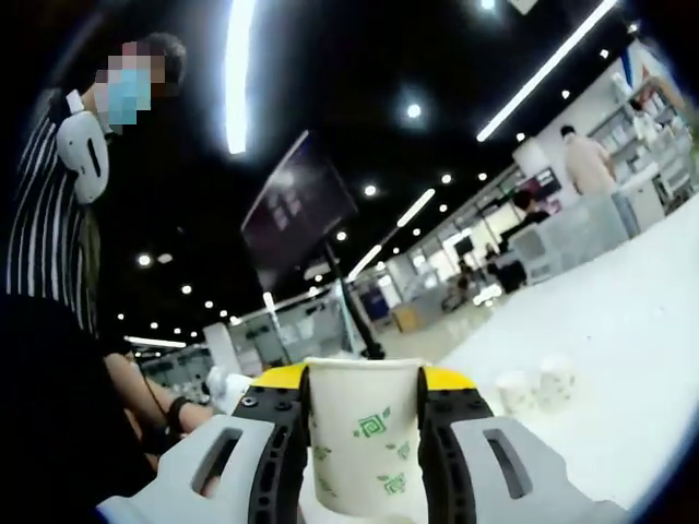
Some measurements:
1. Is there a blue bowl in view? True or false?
False.
2. How far into the scene is the green-printed cup seen at <363, 437>, counting from the camera in cm?
9 centimeters.
